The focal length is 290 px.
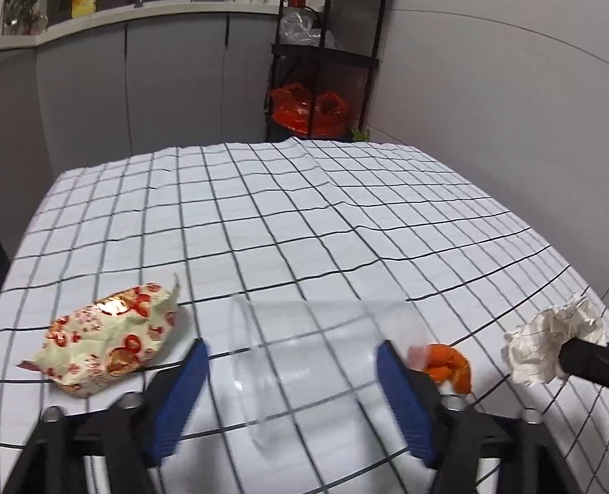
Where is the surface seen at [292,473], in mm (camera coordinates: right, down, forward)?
(-5, 112, 113)

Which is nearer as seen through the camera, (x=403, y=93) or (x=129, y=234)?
(x=129, y=234)

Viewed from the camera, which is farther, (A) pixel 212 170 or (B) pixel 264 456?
(A) pixel 212 170

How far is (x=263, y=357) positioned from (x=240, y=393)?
2.8cm

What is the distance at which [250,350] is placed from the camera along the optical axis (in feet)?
0.557

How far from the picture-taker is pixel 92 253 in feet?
0.699

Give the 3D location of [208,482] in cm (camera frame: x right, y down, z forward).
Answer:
(-4.6, 11.4, 10.2)

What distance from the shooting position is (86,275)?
0.192 meters

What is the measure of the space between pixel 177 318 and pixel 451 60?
0.733 metres

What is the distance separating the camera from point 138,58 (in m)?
0.724

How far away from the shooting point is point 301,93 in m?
0.831

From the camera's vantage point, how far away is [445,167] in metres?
0.520

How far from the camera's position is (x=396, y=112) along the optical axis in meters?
0.729

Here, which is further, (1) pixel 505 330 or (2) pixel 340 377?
(1) pixel 505 330

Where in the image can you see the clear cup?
(317, 345)

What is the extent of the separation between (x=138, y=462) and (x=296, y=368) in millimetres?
127

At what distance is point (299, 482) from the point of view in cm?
10.9

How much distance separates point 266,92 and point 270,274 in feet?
3.260

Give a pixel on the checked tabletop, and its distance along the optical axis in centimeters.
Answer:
(340, 216), 30.0 centimeters
